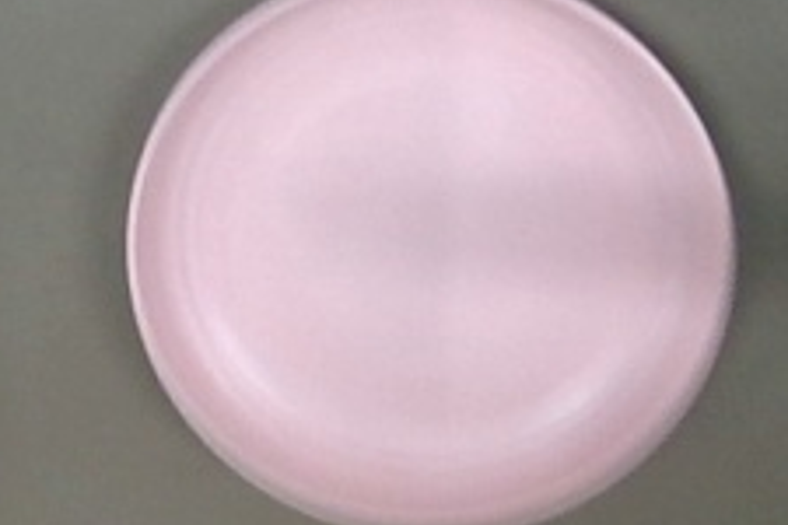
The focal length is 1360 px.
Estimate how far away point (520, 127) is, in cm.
45.3
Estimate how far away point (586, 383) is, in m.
0.47
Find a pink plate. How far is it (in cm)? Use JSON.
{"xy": [432, 204], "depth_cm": 46.2}
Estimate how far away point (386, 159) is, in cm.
45.9
